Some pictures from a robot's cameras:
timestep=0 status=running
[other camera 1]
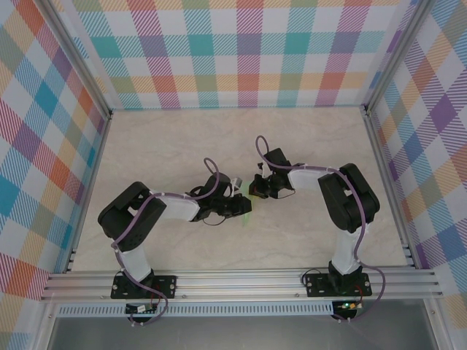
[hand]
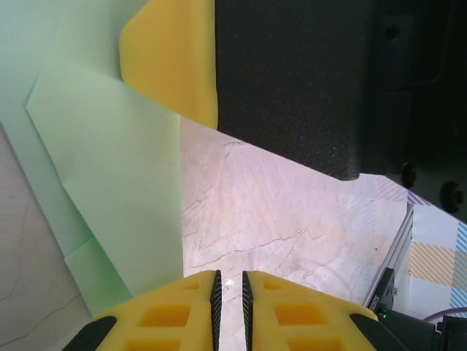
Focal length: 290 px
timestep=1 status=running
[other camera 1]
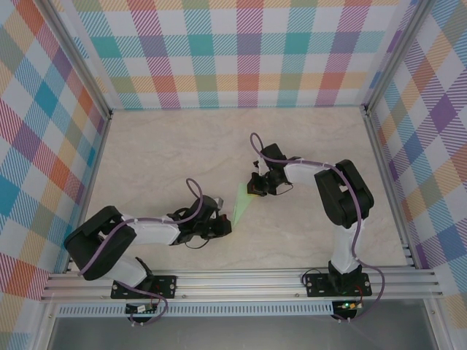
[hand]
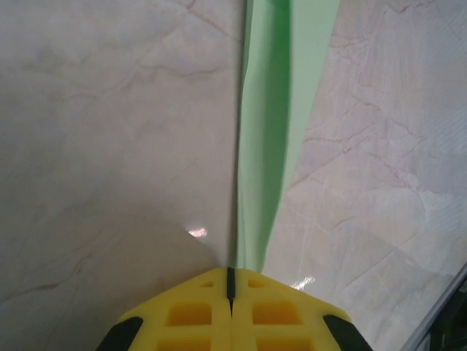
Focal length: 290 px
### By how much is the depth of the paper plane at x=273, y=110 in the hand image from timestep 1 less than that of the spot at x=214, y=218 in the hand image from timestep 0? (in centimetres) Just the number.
2.2

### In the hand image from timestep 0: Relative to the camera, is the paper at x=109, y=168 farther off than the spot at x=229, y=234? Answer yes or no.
no

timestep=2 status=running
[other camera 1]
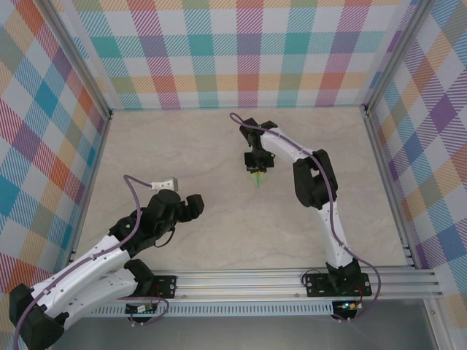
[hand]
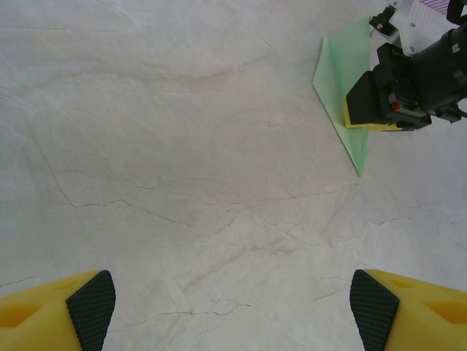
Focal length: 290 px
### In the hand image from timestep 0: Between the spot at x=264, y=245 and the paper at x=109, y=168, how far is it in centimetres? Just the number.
9.8

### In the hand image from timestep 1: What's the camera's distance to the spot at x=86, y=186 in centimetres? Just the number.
6.6

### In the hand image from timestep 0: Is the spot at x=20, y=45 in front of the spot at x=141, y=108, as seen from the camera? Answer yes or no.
yes

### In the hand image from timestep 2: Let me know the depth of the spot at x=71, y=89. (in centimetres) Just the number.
23.8

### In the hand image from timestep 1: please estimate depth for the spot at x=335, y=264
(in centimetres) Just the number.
14.1

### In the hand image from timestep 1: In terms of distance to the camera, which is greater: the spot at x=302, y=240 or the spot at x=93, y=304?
spot at x=302, y=240

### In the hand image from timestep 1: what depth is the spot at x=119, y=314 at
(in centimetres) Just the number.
7.4

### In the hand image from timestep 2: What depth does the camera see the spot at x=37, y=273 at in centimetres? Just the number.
19.0

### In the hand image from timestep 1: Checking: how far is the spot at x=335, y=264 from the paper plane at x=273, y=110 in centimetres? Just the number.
8.6

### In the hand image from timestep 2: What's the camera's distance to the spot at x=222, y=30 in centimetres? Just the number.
32.9

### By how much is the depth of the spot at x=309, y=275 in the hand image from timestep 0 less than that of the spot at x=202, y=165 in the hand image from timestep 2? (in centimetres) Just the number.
5.8

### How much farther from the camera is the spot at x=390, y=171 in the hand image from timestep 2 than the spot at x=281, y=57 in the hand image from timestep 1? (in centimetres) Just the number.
27.2

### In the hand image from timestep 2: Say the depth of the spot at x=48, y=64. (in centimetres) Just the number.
23.6

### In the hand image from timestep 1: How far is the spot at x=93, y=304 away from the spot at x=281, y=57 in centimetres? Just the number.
9.4

